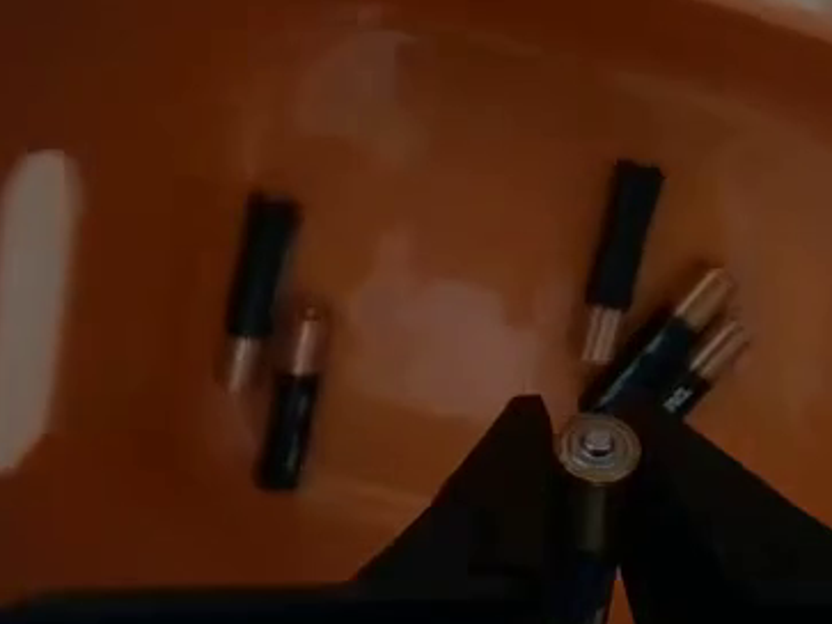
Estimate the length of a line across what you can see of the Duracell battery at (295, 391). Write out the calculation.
Real span ≈ 4.5 cm
Edges: (275, 487), (314, 305)
Span in the image = √((314 − 275)² + (487 − 305)²) = 186 px
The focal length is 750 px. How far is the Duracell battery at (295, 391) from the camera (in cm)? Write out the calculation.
Depth = focal length × real span / span in the image = 750 × 4.5 / 186 = 18.1 cm
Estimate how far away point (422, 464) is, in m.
0.18
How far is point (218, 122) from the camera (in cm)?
15.3
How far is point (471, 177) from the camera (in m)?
0.16
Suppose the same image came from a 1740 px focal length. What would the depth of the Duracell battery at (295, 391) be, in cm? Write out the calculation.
Depth = focal length × real span / span in the image = 1740 × 4.5 / 186 = 42.1 cm
